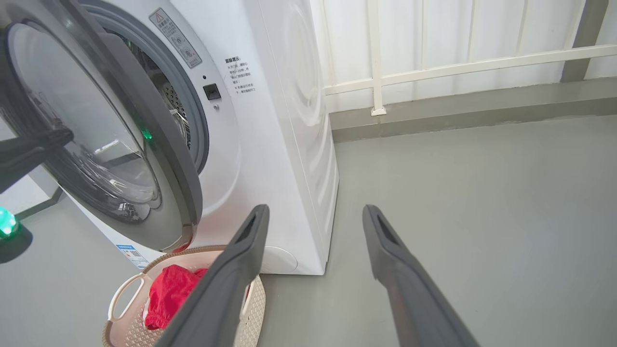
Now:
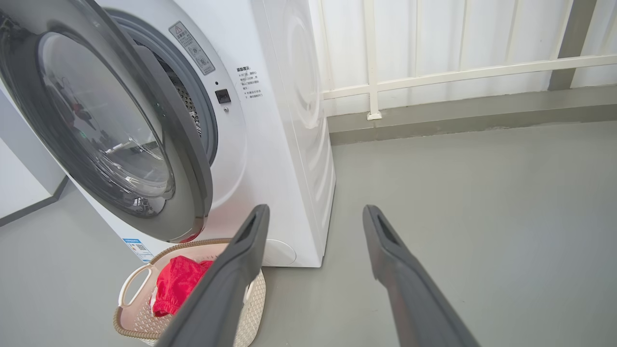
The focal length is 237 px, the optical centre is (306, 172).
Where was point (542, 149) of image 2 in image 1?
[556, 144]
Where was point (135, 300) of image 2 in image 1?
[126, 313]
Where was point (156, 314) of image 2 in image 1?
[149, 327]
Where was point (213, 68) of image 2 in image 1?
[199, 60]
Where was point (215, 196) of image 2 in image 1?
[206, 202]
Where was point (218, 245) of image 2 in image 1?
[213, 252]
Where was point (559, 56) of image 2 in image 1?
[573, 45]
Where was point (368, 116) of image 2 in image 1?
[372, 112]
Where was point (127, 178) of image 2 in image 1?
[112, 182]
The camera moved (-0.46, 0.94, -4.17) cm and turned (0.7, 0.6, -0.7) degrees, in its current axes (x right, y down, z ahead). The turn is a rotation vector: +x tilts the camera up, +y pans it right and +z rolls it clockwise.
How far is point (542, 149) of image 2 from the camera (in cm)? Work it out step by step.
Match in image 1: (556, 144)
Lens distortion: too large to triangulate
Depth ≈ 81.2 cm
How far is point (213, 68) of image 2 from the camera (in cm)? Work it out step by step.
Match in image 1: (199, 60)
Lens distortion: small
Without the rotation = (199, 60) rotated by (-0.7, -0.6, 0.7) degrees = (198, 62)
Disparity in x = 198 − 213 = -15 px
Pixels from centre = 198 − 306 = -108 px
Depth = (focal length × move right − pixels from centre × move ahead) / disparity = (237 × (-0.46) − (-108) × (-4.17)) / (-15) = (-109.02 − 450.36) / (-15) = -559.38 / (-15) = 37.3 cm
